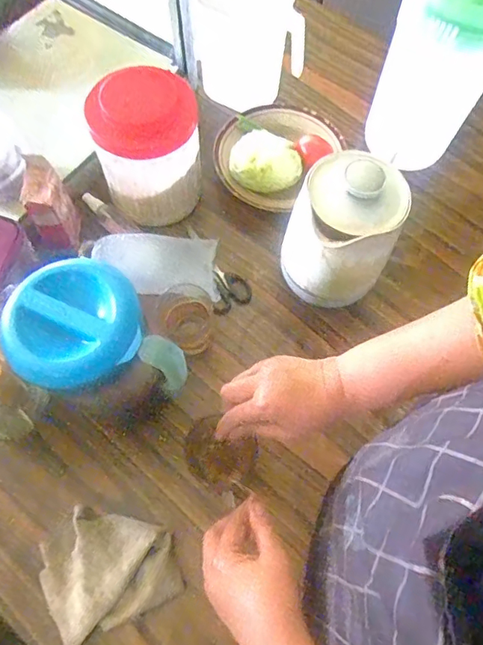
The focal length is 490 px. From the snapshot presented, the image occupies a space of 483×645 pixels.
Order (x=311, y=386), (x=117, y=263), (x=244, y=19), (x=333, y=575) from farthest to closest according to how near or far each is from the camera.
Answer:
(x=244, y=19) → (x=117, y=263) → (x=311, y=386) → (x=333, y=575)

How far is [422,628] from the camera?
200mm

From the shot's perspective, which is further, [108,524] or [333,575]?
[108,524]

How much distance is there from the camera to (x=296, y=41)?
2.371ft

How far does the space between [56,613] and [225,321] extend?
1.297 ft

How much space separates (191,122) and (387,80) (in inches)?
12.20

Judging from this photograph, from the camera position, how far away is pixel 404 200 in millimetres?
541

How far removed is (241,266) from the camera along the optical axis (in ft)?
2.375

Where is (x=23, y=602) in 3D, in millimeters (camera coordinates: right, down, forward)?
(-243, 312, 545)

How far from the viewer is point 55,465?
0.613 metres

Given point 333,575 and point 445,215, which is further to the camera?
point 445,215

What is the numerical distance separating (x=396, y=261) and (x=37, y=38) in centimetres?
71.0

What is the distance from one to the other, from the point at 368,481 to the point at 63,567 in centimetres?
39.0

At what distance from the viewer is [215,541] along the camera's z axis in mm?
413

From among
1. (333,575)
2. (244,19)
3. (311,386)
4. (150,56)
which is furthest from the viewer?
(150,56)

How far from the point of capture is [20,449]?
2.021 feet

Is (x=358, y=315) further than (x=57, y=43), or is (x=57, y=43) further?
(x=57, y=43)

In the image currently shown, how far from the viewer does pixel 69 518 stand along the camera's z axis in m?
0.573

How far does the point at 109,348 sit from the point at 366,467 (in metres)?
0.235

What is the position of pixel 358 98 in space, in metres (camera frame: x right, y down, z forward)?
(0.208, -0.398, 0.868)

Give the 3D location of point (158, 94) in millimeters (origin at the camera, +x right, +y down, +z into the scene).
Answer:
(-104, -285, 611)

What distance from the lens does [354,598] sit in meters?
0.300

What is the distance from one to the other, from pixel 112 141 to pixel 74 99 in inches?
11.71
